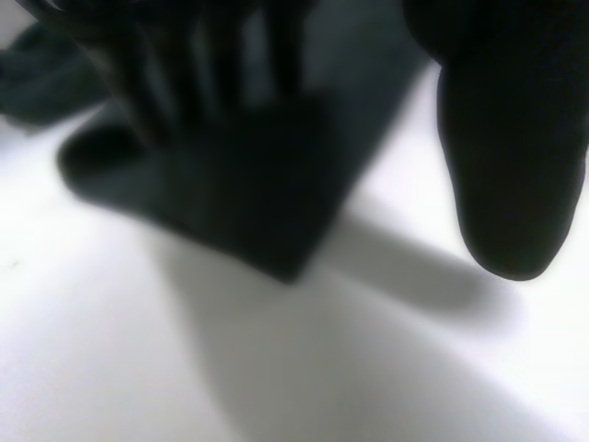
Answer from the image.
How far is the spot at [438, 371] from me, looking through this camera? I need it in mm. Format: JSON {"estimate_mm": 195}
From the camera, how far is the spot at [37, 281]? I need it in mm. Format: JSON {"estimate_mm": 267}
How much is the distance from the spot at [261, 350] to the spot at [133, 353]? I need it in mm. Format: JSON {"estimate_mm": 83}
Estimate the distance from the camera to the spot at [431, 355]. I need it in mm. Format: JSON {"estimate_mm": 201}
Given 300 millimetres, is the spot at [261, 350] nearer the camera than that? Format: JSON {"estimate": true}
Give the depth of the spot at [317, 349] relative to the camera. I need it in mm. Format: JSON {"estimate_mm": 212}
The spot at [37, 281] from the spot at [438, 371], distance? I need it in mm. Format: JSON {"estimate_mm": 282}
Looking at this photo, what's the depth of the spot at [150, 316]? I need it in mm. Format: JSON {"estimate_mm": 240}
